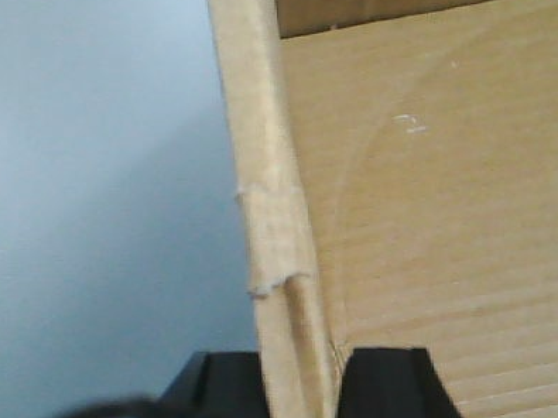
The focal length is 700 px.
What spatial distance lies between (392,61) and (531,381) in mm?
157

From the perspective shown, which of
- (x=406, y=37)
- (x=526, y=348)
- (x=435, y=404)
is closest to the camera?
(x=435, y=404)

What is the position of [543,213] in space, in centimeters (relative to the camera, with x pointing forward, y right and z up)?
(30.6, 11.6, -0.2)

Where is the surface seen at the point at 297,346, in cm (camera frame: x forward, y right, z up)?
(9.4, 0.2, -1.9)

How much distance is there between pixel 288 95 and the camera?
0.32 meters

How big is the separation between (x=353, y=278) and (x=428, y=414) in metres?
0.21

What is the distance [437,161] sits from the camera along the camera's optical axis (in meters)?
0.32

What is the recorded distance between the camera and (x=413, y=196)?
1.018ft

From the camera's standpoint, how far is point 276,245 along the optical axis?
0.09 metres

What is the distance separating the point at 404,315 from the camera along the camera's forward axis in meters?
0.29

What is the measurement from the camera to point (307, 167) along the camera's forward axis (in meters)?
0.32

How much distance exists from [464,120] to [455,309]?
9.0 centimetres

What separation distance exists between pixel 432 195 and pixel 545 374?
8.7cm

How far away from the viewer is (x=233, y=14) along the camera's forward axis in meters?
0.10

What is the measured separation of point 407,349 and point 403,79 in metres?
0.24

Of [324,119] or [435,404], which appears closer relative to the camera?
[435,404]

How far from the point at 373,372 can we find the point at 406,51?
26.1cm

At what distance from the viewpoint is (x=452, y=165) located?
12.42 inches

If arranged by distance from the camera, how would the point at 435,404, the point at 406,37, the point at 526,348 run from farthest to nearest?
1. the point at 406,37
2. the point at 526,348
3. the point at 435,404

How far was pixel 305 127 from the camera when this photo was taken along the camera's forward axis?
1.061ft

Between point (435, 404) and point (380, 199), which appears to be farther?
point (380, 199)

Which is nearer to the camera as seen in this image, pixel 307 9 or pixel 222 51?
pixel 222 51

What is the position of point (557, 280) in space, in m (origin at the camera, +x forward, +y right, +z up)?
(0.295, 0.117, -0.030)
